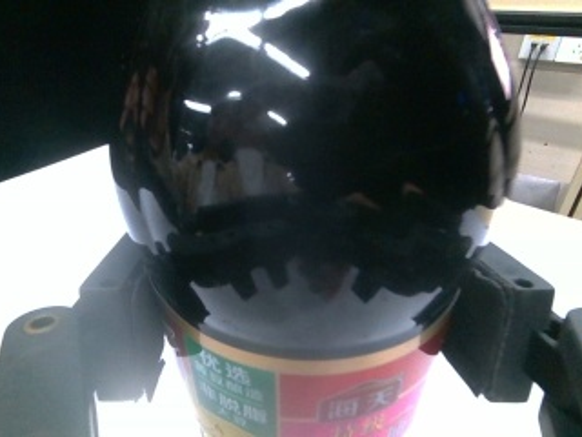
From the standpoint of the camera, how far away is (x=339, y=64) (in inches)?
1.76

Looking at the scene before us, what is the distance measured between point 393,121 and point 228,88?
0.77 inches

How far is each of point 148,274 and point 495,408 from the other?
18.5cm

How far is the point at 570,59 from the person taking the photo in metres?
1.099

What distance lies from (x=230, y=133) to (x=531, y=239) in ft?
1.166

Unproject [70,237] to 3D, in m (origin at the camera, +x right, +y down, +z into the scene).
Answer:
(-0.176, 0.015, 0.302)

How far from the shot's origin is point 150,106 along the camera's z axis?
0.050 metres

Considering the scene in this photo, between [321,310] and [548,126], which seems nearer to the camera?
[321,310]

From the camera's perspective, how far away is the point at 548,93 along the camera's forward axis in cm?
117.8

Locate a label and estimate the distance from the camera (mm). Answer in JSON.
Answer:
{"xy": [302, 390], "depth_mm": 65}

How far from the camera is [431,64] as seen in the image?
46mm

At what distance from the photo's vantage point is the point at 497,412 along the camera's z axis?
7.43 inches

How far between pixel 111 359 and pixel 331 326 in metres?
0.041

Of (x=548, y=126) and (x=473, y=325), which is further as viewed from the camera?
(x=548, y=126)

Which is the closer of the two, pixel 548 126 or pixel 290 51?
pixel 290 51

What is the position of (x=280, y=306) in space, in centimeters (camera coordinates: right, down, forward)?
(-0.1, 1.2, 5.5)

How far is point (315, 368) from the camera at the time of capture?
6.2cm

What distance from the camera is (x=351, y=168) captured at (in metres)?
0.047
